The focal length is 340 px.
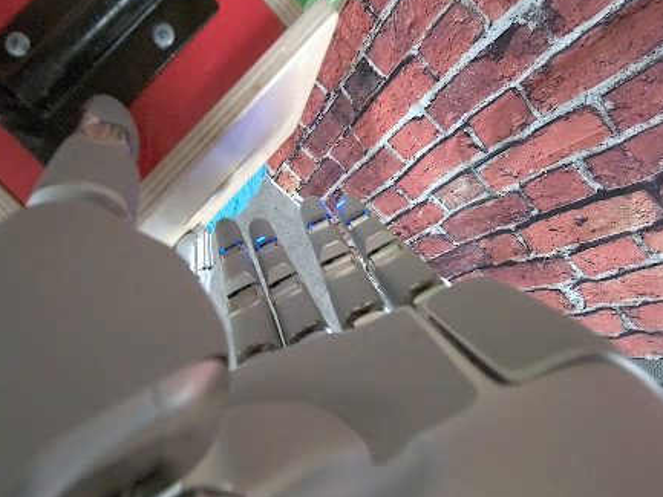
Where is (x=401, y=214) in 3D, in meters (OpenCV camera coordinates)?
(0.161, -0.073, 0.828)

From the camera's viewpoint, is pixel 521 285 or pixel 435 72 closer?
pixel 435 72

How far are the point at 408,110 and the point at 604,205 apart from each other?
0.337m

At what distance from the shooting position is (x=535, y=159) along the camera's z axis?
0.594 m

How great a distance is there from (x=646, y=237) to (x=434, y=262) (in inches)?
15.02

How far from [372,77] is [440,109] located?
0.132 m

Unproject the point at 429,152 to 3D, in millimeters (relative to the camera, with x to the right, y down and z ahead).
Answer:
(186, -173, 689)

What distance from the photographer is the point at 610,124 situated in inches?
20.03

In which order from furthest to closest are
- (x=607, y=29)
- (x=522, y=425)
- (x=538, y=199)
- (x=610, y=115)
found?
(x=538, y=199) > (x=610, y=115) > (x=607, y=29) > (x=522, y=425)

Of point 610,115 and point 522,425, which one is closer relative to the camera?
point 522,425

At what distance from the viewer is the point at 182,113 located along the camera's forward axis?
0.422 ft

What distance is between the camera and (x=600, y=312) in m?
0.713

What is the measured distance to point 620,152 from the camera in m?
0.521

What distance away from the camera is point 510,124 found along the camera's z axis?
58.2 centimetres

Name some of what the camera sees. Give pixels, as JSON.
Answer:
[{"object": "black handle", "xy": [74, 34]}]

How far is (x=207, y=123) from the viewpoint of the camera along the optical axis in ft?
0.429

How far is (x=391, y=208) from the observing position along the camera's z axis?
2.721 ft

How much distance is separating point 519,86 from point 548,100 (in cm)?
4.3
